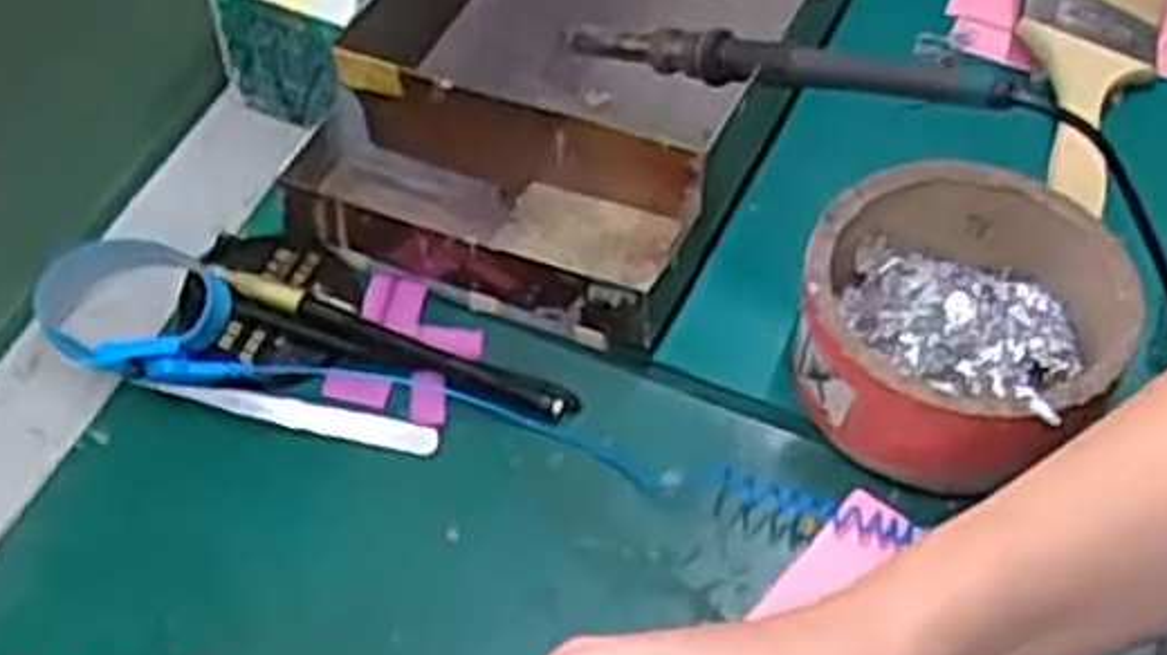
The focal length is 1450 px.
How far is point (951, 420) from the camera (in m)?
0.531
